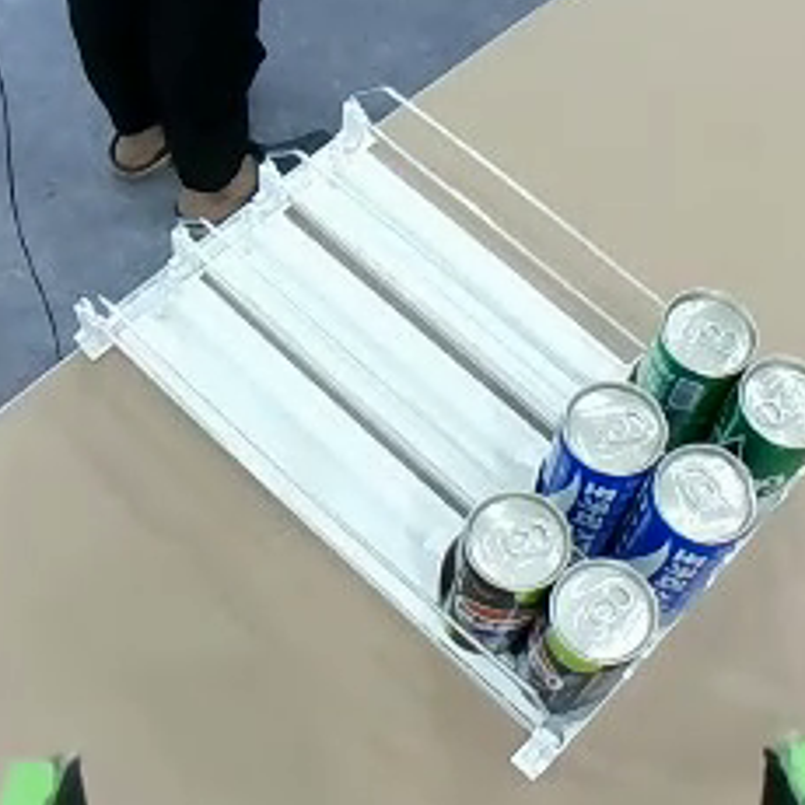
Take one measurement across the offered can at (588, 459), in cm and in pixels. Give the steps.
Actual size ~ 4.6 cm
Opposite edges: (557, 441), (639, 488)
Size in the image = sqrt((639 - 557)**2 + (488 - 441)**2) = 95 px
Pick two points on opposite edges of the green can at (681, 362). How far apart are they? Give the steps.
Actual size ~ 4.4 cm
Opposite edges: (651, 346), (728, 387)
Size in the image = sqrt((728 - 651)**2 + (387 - 346)**2) = 87 px
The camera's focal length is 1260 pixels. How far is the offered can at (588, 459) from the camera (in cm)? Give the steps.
Depth = focal length * actual size / size in the image = 1260 * 4.6 / 95 = 61.0 cm
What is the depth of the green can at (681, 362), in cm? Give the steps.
Depth = focal length * actual size / size in the image = 1260 * 4.4 / 87 = 63.7 cm
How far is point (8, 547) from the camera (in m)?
0.696
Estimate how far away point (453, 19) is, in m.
2.151
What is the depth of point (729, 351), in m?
0.629
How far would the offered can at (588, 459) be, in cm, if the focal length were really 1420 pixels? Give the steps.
Depth = focal length * actual size / size in the image = 1420 * 4.6 / 95 = 68.8 cm
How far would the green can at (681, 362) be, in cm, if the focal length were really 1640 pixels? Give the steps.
Depth = focal length * actual size / size in the image = 1640 * 4.4 / 87 = 82.9 cm
